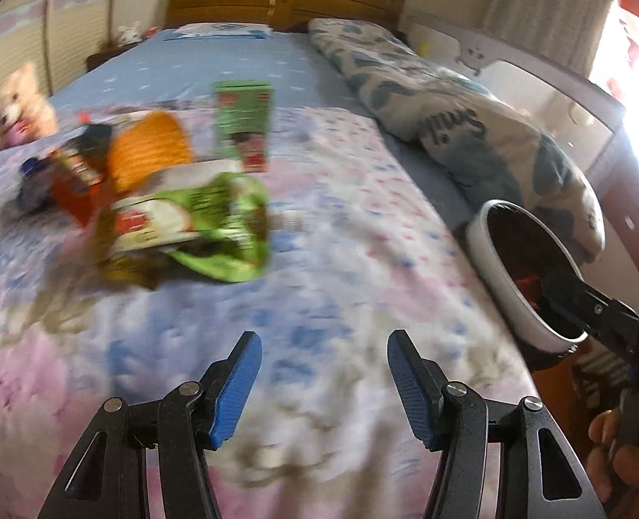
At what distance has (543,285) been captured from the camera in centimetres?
30.3

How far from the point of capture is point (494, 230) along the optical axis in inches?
12.06

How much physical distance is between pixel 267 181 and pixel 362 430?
0.685 ft

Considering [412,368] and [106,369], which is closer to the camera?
[412,368]

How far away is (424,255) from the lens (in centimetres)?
21.9

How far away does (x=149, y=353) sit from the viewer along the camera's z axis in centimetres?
12.8

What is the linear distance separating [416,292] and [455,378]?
0.228ft

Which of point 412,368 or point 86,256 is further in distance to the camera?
point 86,256

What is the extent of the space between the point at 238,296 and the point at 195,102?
1.661 ft

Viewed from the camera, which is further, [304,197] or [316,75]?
[316,75]

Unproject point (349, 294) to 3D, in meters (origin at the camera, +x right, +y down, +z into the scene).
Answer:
(0.020, 0.023, 0.182)

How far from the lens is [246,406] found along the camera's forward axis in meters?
0.124

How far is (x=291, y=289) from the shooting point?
17.6 cm

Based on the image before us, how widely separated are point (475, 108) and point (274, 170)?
1.336 ft

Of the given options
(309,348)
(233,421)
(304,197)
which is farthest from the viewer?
(304,197)

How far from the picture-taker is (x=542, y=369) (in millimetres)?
196

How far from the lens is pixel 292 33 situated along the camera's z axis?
1.473 meters

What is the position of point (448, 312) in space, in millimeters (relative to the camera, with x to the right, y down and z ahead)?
(95, 39, 187)

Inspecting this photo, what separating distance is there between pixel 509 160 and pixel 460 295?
0.358 metres

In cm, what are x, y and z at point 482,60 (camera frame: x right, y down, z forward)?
(77.1, -95.8, 89.2)

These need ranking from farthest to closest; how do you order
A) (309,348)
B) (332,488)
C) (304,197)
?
(304,197) → (309,348) → (332,488)

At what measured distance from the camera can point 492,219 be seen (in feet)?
0.958

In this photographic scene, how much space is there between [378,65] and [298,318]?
907mm
